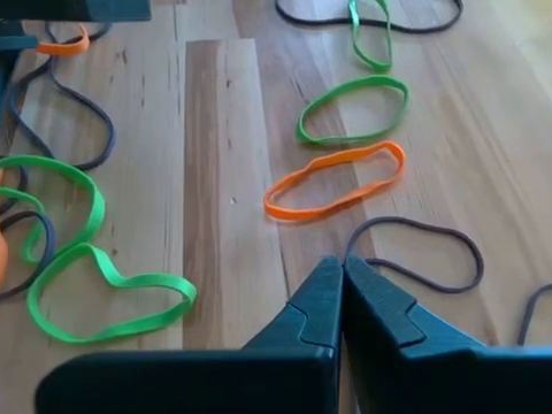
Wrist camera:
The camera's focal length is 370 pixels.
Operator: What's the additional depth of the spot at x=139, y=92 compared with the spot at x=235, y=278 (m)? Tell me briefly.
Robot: My estimate is 0.055 metres.
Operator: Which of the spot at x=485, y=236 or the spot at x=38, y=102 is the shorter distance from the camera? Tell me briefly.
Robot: I'd say the spot at x=485, y=236.
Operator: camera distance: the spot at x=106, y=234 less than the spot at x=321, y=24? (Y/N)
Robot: Y
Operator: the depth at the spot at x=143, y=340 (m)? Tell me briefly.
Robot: It's roughly 0.155 metres from the lens.
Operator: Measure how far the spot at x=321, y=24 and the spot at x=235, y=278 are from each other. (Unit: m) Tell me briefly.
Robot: Estimated: 0.182 metres.
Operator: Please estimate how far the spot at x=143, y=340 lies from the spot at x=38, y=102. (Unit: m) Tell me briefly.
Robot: Somewhere around 0.150 metres.
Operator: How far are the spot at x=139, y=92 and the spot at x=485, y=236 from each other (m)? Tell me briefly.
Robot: Roughly 0.202 metres.
